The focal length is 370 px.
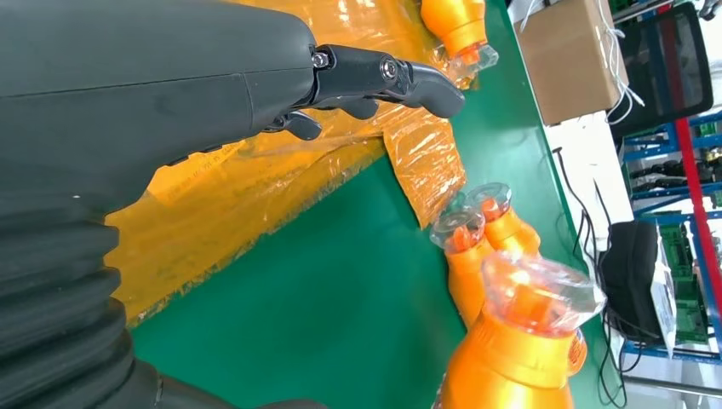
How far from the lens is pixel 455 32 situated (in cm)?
40.2

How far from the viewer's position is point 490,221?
1.329ft

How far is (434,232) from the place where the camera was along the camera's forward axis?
0.389 m
